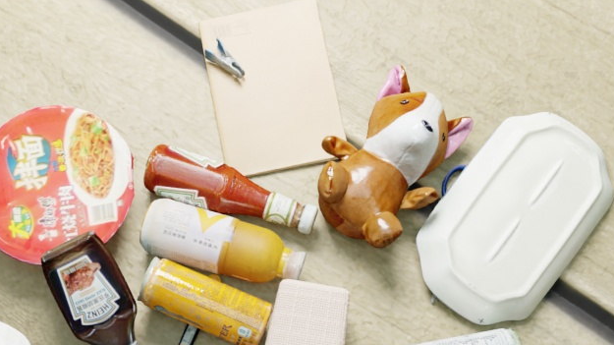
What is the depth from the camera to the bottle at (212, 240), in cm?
103.8
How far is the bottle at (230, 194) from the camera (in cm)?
105.6
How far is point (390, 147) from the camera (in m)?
0.955
